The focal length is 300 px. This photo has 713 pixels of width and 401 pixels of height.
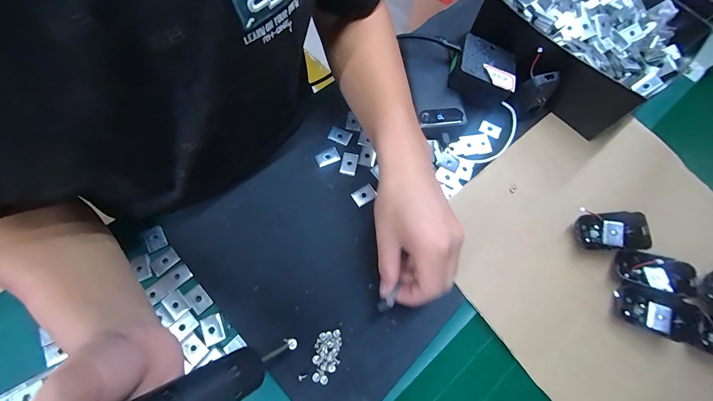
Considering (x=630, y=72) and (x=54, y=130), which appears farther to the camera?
(x=630, y=72)

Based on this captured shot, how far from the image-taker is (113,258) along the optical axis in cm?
26.3

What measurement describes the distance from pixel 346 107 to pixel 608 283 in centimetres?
37.9

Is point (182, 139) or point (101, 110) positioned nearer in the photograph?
point (101, 110)

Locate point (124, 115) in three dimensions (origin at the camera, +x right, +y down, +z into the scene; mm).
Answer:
(-155, -57, 200)

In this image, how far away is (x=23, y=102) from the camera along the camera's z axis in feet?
0.537

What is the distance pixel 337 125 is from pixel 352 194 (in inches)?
3.92

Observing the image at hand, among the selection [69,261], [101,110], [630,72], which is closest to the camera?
[101,110]

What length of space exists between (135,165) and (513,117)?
437 millimetres

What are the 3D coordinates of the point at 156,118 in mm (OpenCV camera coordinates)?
(-143, -59, 215)

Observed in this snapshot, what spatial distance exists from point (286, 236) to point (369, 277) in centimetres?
10.8

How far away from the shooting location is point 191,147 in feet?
0.851

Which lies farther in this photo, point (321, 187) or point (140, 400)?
point (321, 187)

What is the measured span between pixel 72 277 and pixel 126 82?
0.513 feet

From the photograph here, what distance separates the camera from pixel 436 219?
24.1cm

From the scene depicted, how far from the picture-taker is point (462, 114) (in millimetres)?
393

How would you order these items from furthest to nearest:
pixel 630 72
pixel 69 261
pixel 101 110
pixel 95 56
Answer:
pixel 630 72 > pixel 69 261 > pixel 101 110 > pixel 95 56

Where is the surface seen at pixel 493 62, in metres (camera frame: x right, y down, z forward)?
(0.179, -0.180, 0.394)

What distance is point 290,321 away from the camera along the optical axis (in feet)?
1.037

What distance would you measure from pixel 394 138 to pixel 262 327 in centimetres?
23.2

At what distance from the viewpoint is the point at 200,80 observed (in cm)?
21.0

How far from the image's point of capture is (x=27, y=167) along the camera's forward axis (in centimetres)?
19.8

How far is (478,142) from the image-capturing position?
400mm
